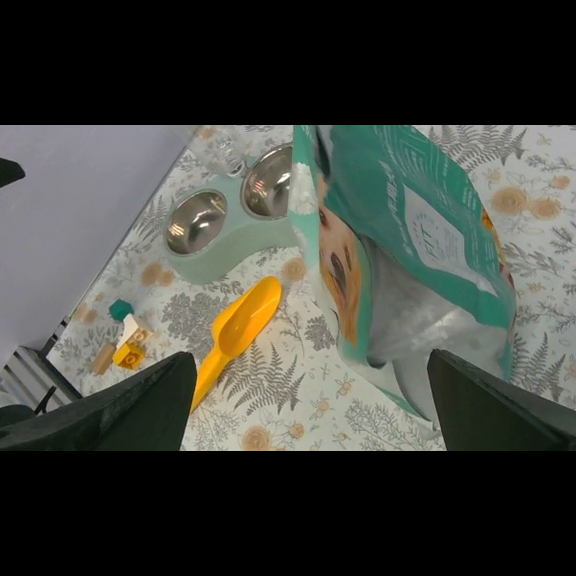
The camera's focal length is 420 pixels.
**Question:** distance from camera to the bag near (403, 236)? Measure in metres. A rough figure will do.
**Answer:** 0.19 m

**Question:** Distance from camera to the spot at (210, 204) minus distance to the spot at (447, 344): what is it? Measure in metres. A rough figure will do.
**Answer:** 0.45 m

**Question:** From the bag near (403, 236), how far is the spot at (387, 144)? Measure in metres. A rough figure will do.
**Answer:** 0.08 m

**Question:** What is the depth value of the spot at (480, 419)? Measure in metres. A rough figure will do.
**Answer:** 0.10 m

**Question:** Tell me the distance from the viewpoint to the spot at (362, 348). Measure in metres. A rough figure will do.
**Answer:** 0.21 m

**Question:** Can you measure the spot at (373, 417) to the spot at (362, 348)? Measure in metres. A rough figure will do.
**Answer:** 0.28 m

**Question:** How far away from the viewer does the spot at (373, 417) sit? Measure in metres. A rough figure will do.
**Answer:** 0.46 m

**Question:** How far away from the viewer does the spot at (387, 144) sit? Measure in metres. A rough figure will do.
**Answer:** 0.25 m

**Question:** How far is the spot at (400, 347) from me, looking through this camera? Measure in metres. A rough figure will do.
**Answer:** 0.23 m

